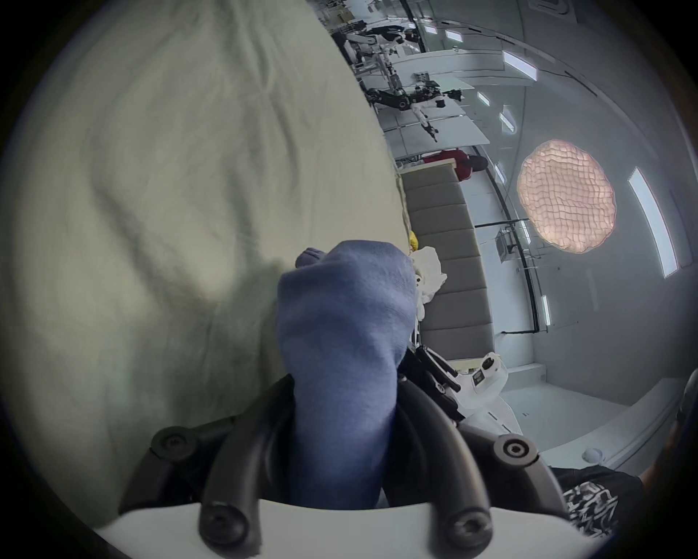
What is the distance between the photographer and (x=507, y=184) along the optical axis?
4.732 m

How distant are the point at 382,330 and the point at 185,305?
0.268 feet

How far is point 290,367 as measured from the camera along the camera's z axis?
0.073m

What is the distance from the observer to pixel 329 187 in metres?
0.220

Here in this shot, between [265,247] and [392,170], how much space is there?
0.924m

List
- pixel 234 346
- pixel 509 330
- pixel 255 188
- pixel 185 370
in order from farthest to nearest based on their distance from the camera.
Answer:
pixel 509 330 → pixel 255 188 → pixel 234 346 → pixel 185 370

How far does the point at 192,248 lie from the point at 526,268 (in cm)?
633.2

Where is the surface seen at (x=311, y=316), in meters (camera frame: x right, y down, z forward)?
(-0.014, 0.013, 0.073)

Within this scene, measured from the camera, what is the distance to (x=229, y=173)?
0.310 ft

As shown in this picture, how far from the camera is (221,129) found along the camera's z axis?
0.281ft

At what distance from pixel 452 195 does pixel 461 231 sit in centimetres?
23.5

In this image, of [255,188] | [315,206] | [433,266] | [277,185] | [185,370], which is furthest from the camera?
[433,266]

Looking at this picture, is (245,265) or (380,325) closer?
(380,325)

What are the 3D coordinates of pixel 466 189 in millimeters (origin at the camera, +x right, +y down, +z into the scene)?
(3956, -3071, 5792)

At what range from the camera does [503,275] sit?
461.6cm

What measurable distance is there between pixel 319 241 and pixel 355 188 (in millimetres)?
175

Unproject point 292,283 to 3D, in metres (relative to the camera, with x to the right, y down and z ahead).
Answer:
(-0.024, 0.001, 0.083)

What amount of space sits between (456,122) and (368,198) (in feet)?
11.269

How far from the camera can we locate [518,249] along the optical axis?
444.8 cm

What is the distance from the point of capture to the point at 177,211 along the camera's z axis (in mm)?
67

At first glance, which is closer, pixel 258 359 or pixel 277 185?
pixel 258 359

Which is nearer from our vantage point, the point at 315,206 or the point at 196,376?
the point at 196,376

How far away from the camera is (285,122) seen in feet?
0.483
